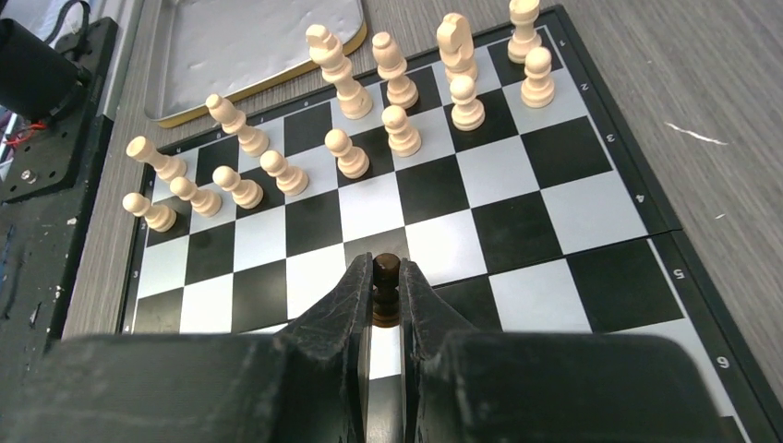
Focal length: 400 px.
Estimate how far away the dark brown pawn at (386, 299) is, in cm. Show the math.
Physical size ≈ 2.6 cm
Edges: (386, 253), (386, 327)
Apparent size = 327 − 253 = 74 px
Depth = focal length × physical size ÷ apparent size = 400 × 2.6 ÷ 74 = 14.1 cm
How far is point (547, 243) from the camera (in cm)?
16.7
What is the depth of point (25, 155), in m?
0.33
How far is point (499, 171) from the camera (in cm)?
18.7
